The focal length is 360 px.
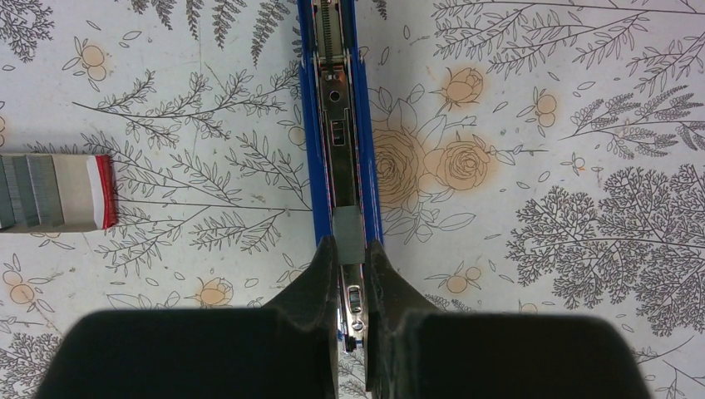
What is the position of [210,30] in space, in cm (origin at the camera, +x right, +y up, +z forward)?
(-7.0, 8.4, 17.2)

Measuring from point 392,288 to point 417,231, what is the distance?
107 mm

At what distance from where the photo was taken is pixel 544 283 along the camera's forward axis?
0.670 feet

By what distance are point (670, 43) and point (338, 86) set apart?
172 millimetres

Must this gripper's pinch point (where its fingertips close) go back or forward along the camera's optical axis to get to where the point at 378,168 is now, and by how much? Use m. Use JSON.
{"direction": "forward", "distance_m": 0.038}

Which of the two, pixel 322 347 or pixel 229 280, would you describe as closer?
pixel 322 347

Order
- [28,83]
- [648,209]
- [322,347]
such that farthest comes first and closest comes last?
1. [648,209]
2. [28,83]
3. [322,347]

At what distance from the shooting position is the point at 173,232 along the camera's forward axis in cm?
19.1

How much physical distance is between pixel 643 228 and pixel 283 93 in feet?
0.691

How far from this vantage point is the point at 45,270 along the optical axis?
0.193 m

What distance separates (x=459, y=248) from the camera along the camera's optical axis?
0.652 ft

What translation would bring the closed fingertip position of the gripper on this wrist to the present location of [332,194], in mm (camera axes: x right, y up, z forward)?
(-9, 22, 10)

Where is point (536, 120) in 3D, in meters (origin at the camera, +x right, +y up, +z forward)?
(0.094, 0.043, 0.186)

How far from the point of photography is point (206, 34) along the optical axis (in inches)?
6.80

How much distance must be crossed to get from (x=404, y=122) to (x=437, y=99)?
0.067 ft

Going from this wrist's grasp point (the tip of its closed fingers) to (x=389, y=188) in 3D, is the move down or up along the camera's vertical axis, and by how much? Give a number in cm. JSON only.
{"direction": "up", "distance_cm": 2.6}

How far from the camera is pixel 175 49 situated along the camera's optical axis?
6.83 inches

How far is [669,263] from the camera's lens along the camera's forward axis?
0.204 meters

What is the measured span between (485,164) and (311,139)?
9.2cm

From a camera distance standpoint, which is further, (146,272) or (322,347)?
(146,272)

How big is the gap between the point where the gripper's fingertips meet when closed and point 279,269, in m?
0.066

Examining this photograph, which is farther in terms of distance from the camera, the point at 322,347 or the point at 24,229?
the point at 24,229

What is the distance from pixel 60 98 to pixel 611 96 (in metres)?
0.280

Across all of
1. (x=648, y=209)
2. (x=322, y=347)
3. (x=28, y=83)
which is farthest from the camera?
(x=648, y=209)

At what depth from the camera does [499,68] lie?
0.180 meters

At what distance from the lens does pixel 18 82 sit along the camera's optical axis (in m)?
0.174

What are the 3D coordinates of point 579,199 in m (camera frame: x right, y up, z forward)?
(0.123, 0.002, 0.195)
